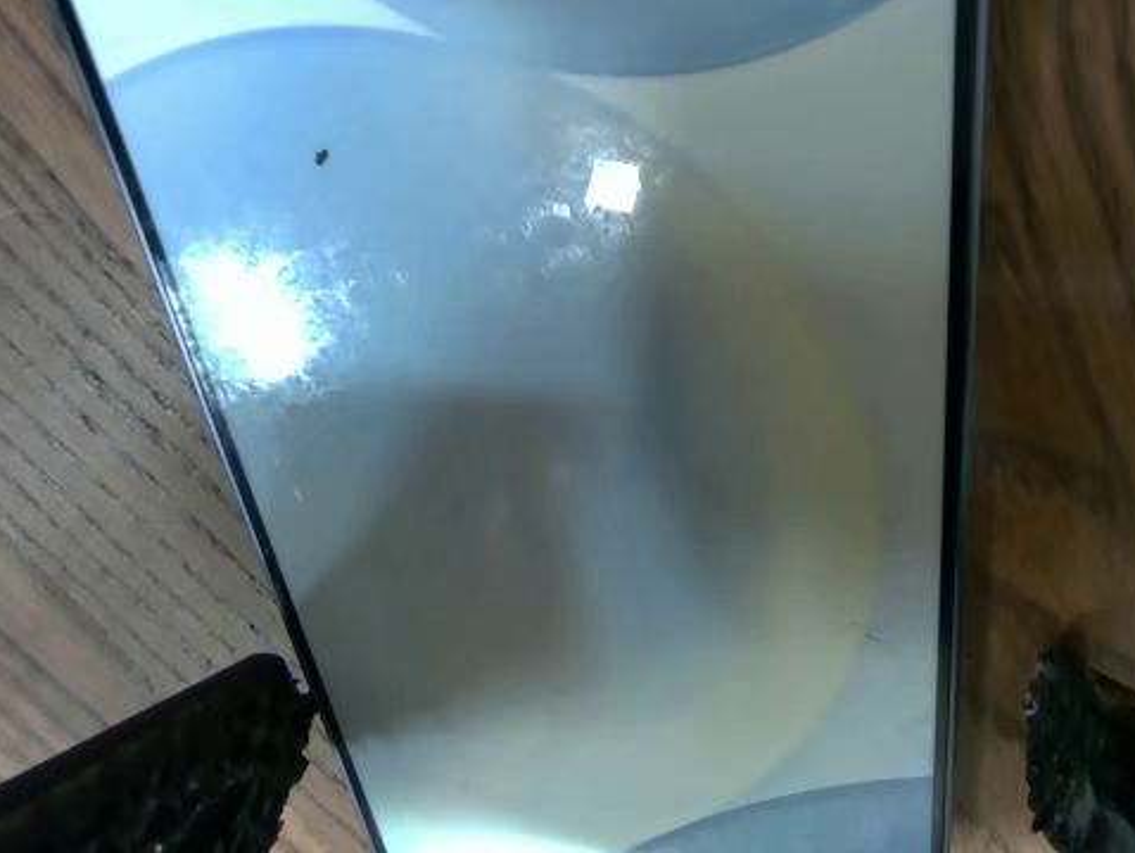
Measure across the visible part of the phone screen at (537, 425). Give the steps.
Physical size ~ 7.7 cm
Endpoints: (214, 425), (962, 425)
Size in pixels = 962 - 214 = 748 px
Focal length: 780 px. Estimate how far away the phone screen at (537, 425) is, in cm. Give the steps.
Depth = focal length * physical size / size in pixels = 780 * 7.7 / 748 = 8.0 cm
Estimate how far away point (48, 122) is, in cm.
7.6
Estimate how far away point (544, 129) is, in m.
0.067
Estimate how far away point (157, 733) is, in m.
0.072
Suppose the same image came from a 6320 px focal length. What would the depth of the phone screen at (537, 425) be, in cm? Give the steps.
Depth = focal length * physical size / size in pixels = 6320 * 7.7 / 748 = 65.1 cm
